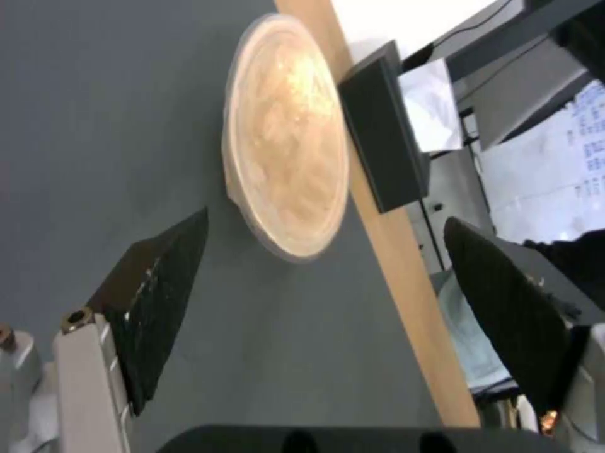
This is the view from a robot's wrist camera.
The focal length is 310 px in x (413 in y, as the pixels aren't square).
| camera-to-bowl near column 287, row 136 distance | 0.33 m |
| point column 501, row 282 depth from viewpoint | 0.10 m |
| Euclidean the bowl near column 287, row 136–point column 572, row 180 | 2.78 m |
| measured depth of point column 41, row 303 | 0.16 m |
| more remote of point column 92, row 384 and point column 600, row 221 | point column 600, row 221 |
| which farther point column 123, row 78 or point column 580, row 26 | point column 580, row 26 |
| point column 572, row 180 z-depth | 2.23 m |
